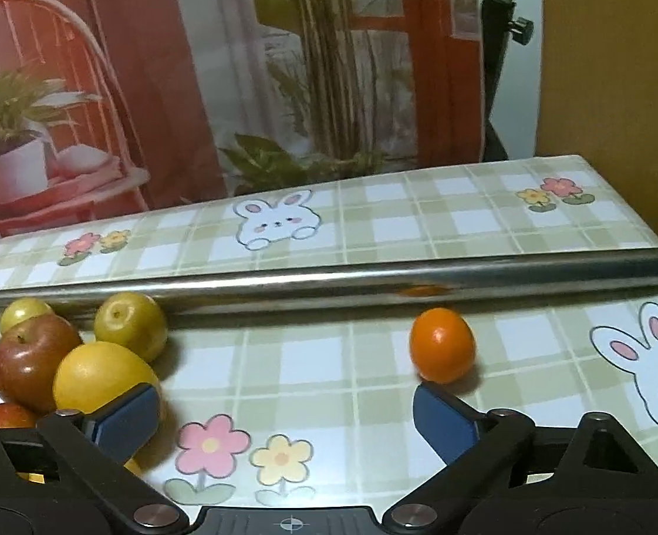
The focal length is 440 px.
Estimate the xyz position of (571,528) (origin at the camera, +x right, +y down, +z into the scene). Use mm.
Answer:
(37, 37, 49)

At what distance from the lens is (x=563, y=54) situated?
1.219 ft

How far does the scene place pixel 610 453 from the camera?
0.073m

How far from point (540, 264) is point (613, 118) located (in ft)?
0.753

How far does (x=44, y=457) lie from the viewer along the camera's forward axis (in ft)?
0.231

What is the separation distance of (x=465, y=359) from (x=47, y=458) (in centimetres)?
19.2

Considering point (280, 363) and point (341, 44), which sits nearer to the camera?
point (280, 363)

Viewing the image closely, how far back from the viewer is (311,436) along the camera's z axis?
21.2cm

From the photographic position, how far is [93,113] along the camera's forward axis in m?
0.527

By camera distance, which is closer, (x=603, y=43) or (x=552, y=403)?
(x=552, y=403)

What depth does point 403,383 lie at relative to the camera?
0.231 metres

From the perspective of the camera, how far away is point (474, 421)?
96 millimetres

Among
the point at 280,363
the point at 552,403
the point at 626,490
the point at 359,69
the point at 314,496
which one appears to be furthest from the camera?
the point at 359,69

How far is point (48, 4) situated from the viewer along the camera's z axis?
412 mm

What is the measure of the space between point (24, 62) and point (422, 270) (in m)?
0.586

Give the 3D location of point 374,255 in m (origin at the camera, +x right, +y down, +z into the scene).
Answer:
(0.033, -0.009, 0.322)

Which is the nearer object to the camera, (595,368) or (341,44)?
(595,368)

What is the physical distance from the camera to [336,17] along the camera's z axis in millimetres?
493

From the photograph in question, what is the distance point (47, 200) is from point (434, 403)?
2.252ft

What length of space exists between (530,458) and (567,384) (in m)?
0.160

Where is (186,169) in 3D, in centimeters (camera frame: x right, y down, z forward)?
(-20.6, -14.5, 60.6)

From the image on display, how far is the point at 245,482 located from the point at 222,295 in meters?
0.120

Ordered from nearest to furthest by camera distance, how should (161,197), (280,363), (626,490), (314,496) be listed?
(626,490) → (314,496) → (280,363) → (161,197)
